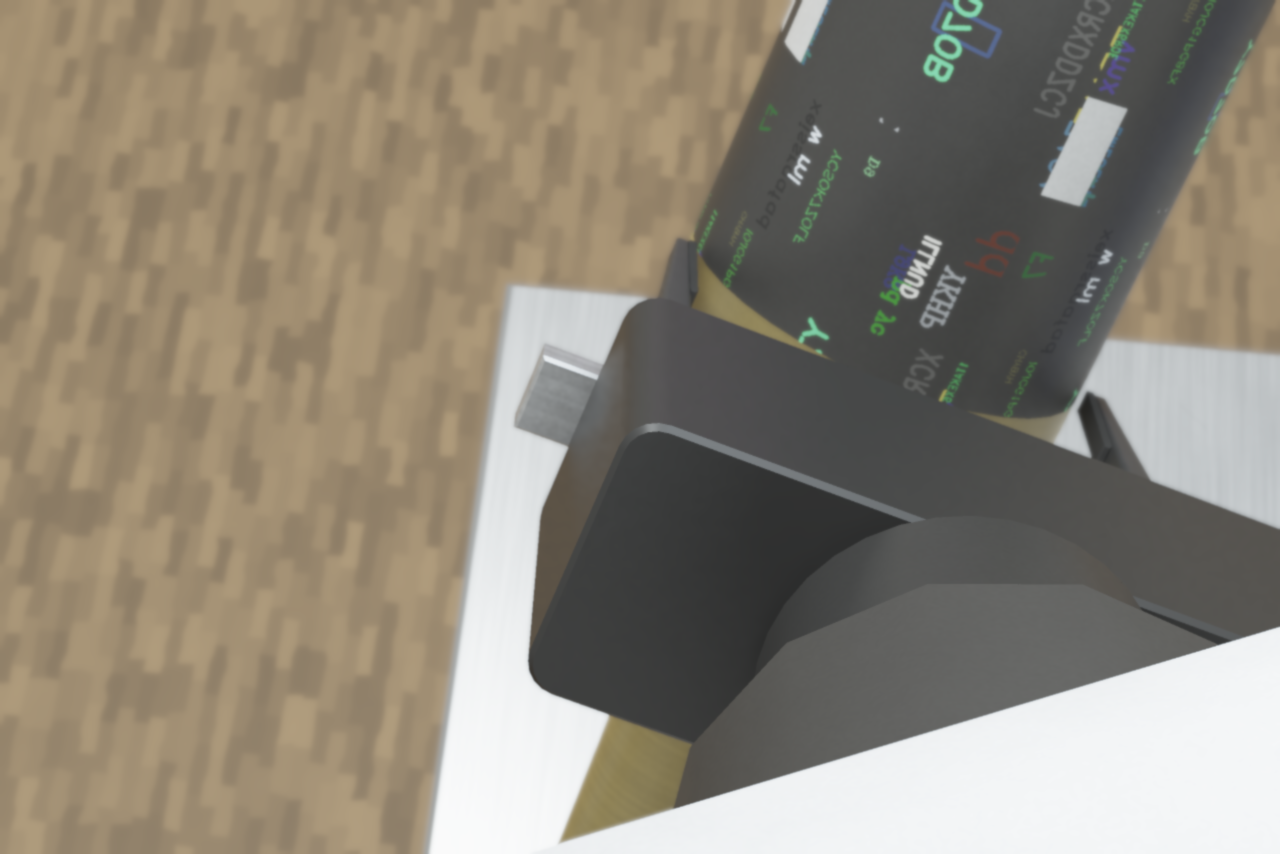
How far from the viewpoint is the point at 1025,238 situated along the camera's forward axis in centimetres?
50.1

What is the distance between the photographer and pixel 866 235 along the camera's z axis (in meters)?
0.504

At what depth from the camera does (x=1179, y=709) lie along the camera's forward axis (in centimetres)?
30.0

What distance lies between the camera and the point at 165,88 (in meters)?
1.798

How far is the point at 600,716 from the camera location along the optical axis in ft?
2.379

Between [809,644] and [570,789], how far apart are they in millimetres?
365

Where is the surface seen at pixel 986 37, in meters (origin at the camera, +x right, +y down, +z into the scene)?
(0.056, -0.063, 0.488)

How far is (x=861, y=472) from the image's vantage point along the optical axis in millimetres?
413

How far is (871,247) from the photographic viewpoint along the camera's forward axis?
19.83 inches

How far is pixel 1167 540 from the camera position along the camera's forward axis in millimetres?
435

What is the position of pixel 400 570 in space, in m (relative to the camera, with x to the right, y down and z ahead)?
(-0.131, 0.078, 1.638)

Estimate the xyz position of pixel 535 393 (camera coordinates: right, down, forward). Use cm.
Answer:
(-1.6, -0.5, 45.0)

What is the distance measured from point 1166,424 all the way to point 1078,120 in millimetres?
287

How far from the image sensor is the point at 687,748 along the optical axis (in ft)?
1.856

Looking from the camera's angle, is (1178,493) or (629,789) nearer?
(1178,493)

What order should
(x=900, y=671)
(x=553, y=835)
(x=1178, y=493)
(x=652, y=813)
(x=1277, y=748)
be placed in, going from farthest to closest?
(x=553, y=835), (x=652, y=813), (x=1178, y=493), (x=900, y=671), (x=1277, y=748)

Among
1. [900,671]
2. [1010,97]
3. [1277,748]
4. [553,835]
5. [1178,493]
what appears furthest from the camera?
[553,835]

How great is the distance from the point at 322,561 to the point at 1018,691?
1.325m

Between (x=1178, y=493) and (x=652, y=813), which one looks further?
(x=652, y=813)

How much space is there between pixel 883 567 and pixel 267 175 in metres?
1.406

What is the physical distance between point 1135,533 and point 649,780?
16.3cm

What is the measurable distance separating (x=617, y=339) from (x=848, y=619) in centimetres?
9.5

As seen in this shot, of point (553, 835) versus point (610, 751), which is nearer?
point (610, 751)
